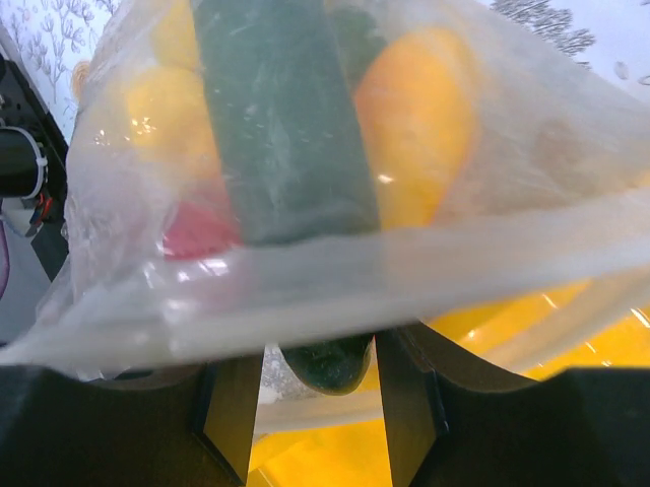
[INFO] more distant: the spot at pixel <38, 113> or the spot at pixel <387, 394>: the spot at pixel <38, 113>
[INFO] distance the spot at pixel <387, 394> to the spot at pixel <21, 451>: 3.9 inches
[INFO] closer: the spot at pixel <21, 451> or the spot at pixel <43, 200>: the spot at pixel <21, 451>
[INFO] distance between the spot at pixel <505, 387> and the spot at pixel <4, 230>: 21.1 inches
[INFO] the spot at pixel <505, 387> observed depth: 2.5 inches
